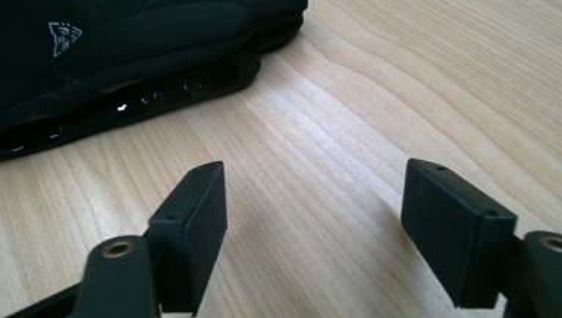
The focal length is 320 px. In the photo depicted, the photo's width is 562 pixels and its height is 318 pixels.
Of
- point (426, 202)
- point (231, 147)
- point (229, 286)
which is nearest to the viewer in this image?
point (426, 202)

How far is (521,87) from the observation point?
0.438 feet

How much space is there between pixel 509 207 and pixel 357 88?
7.3 cm

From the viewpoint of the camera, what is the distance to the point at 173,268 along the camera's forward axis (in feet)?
0.211

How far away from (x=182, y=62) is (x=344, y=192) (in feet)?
0.272

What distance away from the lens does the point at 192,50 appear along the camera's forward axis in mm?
131

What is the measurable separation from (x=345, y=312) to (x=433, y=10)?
0.149 meters

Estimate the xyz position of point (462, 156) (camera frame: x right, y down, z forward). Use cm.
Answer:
(7.0, -0.1, 12.0)

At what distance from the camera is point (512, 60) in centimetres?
14.1

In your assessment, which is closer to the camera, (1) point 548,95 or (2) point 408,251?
(2) point 408,251

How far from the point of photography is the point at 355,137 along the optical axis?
12.7 centimetres

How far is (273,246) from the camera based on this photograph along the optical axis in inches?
4.28

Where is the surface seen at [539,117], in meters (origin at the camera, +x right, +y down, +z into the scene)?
(0.104, -0.017, 0.126)

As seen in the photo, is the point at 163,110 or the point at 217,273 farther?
the point at 163,110

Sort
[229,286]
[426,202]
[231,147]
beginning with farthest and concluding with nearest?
1. [231,147]
2. [229,286]
3. [426,202]

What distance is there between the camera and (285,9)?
0.145m

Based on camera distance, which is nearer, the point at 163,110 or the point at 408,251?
the point at 408,251

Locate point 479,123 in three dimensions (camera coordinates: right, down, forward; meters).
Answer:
(0.080, -0.014, 0.126)

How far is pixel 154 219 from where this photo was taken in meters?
0.063

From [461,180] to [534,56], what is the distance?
10.7 cm

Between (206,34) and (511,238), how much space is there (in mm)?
122

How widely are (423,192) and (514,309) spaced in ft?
0.103

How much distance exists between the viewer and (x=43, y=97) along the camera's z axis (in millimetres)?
122
